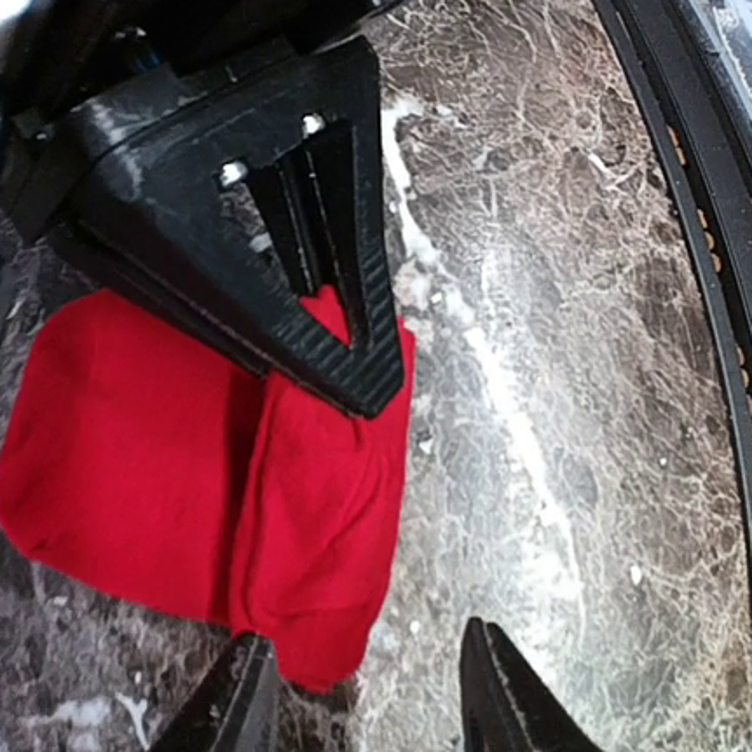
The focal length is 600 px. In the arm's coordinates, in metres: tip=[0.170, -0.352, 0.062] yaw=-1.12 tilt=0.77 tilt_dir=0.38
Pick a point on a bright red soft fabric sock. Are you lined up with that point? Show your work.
Bright red soft fabric sock: at (198, 489)
Where the gripper would land if it went straight down: (359, 630)
Gap right in the image ~ -0.037 m
Gap up in the image ~ 0.031 m
Image right, in the arm's axes = (cos(yaw), sin(yaw)) = (cos(-1.12), sin(-1.12)) = (0.436, -0.900)
Image up, in the arm's axes = (-sin(yaw), cos(yaw)) = (0.900, 0.436)
Move = gap right * image right + gap up * image up = -0.037 * (0.436, -0.900) + 0.031 * (0.900, 0.436) = (0.012, 0.047) m
Target = tip + move = (0.170, -0.352) + (0.012, 0.047) = (0.182, -0.305) m
Distance to move = sqrt(0.012**2 + 0.047**2) = 0.049 m
Lined up (within 0.02 m)? 0.049 >= 0.02, so no
